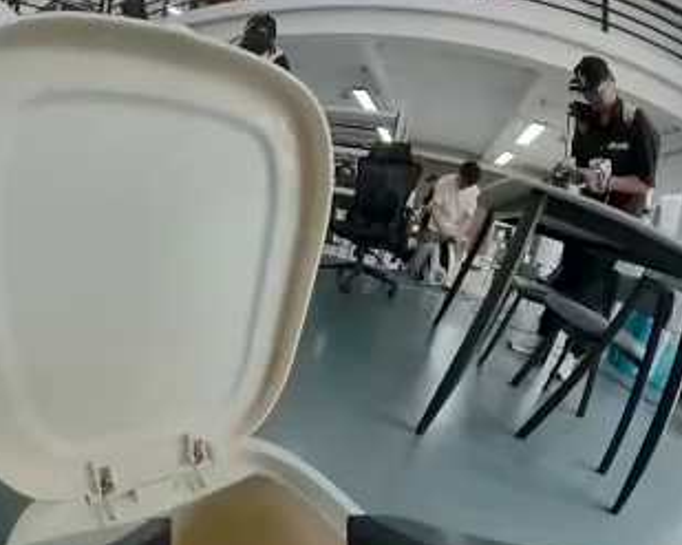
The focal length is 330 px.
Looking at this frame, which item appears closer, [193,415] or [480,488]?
[193,415]

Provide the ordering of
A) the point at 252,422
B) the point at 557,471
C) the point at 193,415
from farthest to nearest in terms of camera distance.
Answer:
the point at 557,471
the point at 252,422
the point at 193,415

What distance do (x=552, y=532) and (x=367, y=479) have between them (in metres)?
0.505

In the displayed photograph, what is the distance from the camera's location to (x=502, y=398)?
1298 millimetres

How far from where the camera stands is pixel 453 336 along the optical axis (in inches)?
76.81

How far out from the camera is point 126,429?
0.495ft

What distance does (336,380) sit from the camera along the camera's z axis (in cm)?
112.8

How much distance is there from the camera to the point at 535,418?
101.0 centimetres

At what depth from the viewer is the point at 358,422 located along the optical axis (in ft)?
2.995

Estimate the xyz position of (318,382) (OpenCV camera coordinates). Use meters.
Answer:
(-0.066, 0.368, 1.080)

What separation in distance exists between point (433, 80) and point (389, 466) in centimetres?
521.0

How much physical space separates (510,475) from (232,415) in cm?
96.4

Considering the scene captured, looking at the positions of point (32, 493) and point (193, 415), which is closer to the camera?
point (32, 493)

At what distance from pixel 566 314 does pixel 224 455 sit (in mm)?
1209

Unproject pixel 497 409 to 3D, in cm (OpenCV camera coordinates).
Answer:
(62.4, 49.3, 120.2)

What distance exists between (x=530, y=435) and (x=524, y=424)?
0.088 metres

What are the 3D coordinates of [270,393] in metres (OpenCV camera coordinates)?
(-0.046, 0.081, 0.210)

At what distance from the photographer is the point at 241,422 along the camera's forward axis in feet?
0.667

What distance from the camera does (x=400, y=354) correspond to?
1.500 metres

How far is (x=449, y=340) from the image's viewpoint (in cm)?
184.3

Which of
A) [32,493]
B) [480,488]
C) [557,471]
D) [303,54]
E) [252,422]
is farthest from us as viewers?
[303,54]

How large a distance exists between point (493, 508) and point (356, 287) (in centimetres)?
194.7
